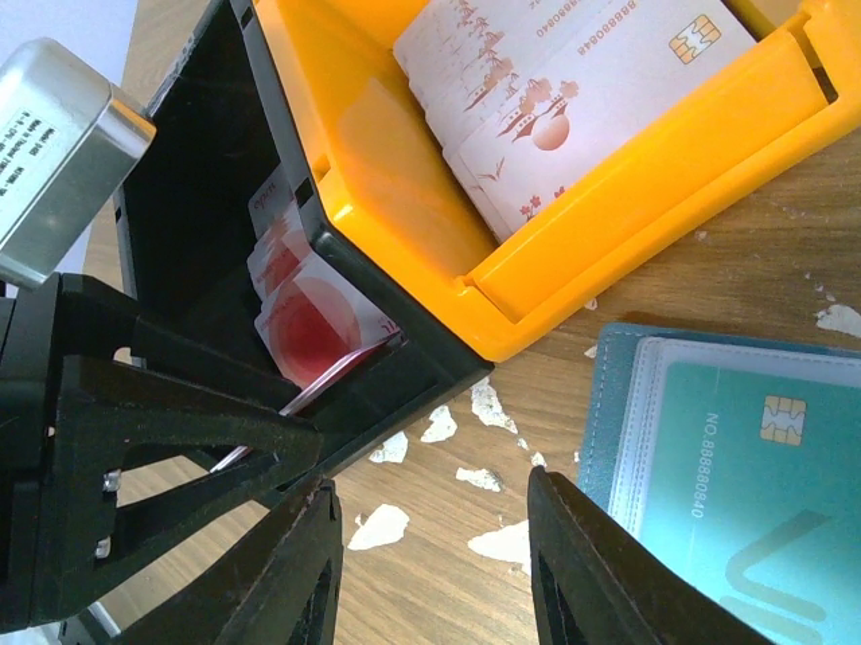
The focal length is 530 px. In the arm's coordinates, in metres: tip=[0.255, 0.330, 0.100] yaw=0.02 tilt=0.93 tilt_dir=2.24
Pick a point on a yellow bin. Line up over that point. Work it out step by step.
Yellow bin: at (770, 110)
Spot straight below the gripper: (605, 481)
Offset right in the picture ≈ 0.057 m
Offset up in the picture ≈ 0.082 m
Picture right, in the arm's axes = (cos(yaw), sin(yaw)) = (cos(0.02), sin(0.02)) = (1.000, 0.020)
Picture up, in the arm's axes = (-sin(yaw), cos(yaw)) = (-0.020, 1.000)
Move = offset right · picture right + offset up · picture up = 0.057 · (1.000, 0.020) + 0.082 · (-0.020, 1.000) = (0.055, 0.083) m
Target = tip + move = (0.255, 0.330) + (0.055, 0.083) = (0.310, 0.413) m
Length of the move = √(0.055² + 0.083²) = 0.100 m
Already lined up (within 0.02 m)? 0.100 ≥ 0.02, so no
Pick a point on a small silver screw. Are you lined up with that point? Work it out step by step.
Small silver screw: at (102, 547)
Spot straight below the gripper: (605, 481)
Offset right in the picture ≈ -0.092 m
Offset up in the picture ≈ -0.014 m
Picture right, in the arm's axes = (cos(yaw), sin(yaw)) = (cos(0.02), sin(0.02)) = (1.000, 0.020)
Picture up, in the arm's axes = (-sin(yaw), cos(yaw)) = (-0.020, 1.000)
Move = offset right · picture right + offset up · picture up = -0.092 · (1.000, 0.020) + (-0.014) · (-0.020, 1.000) = (-0.092, -0.016) m
Target = tip + move = (0.255, 0.330) + (-0.092, -0.016) = (0.163, 0.314) m
Length of the move = √((-0.092)² + (-0.016)²) = 0.093 m
Lined up (within 0.02 m)? 0.093 ≥ 0.02, so no
